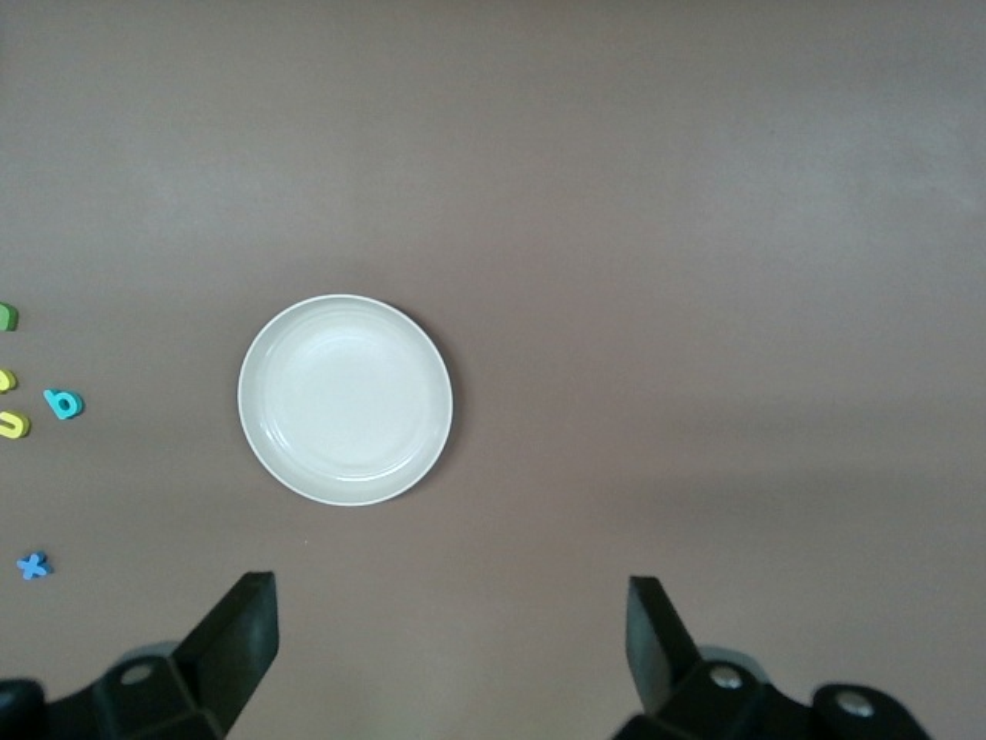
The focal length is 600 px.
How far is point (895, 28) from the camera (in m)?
0.512
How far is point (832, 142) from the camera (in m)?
0.526
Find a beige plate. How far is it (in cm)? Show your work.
Location: (345, 400)
Edge pixels: (238, 400), (453, 400)
Span in pixels = 453 - 238 = 215 px
Real span ≈ 20.0 cm
Depth = focal length * real span / span in pixels = 600 * 20.0 / 215 = 55.8 cm
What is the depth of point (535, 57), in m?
0.520
